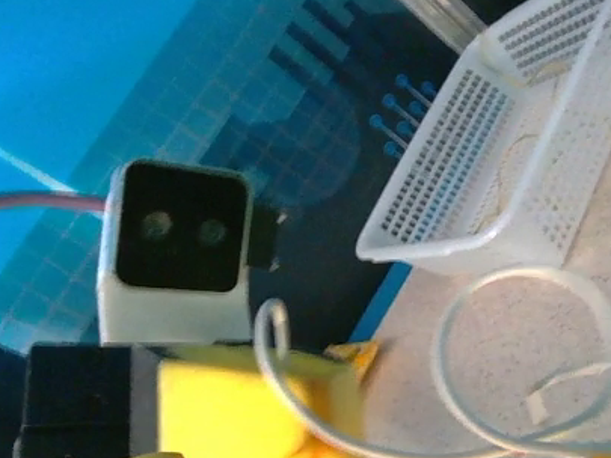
In this photo, does the spot at x=503, y=282 lie less than 30 cm from the point the shot was taken from?
A) No
B) Yes
A) No
Can you measure the spot at x=494, y=369 to the spot at x=607, y=62?
A) 30.0 cm
B) 18.3 cm
A) 30.0 cm
How far from the camera would you say the spot at x=607, y=62 is?
A) 24.6 cm
B) 108.8 cm
C) 229.1 cm
D) 51.7 cm
D) 51.7 cm
Is the spot at x=230, y=372 more distant from the camera than 30 cm?
A) No
B) Yes
A) No
In this photo, does the spot at x=328, y=270 lie less than 110 cm from the point the shot was taken from?
A) No
B) Yes
B) Yes
Any idea how far the spot at x=230, y=372 is from the spot at x=503, y=282?
A) 50.4 cm
B) 31.2 cm
A) 50.4 cm
